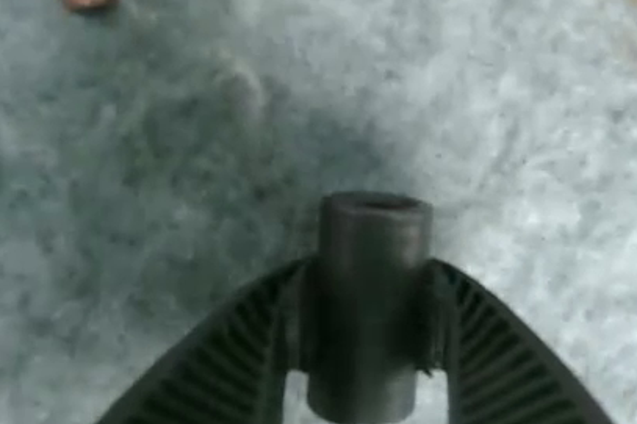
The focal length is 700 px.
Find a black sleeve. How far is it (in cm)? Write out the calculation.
Pixel: (373, 233)
Endpoints: (299, 309), (434, 309)
Apparent span = 434 - 299 = 135 px
Physical span: about 2.1 cm
Distance from the camera = focal length * physical span / apparent span = 700 * 2.1 / 135 = 10.9 cm
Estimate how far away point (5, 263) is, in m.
0.116
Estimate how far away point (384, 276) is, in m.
0.107
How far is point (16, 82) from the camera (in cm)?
12.0
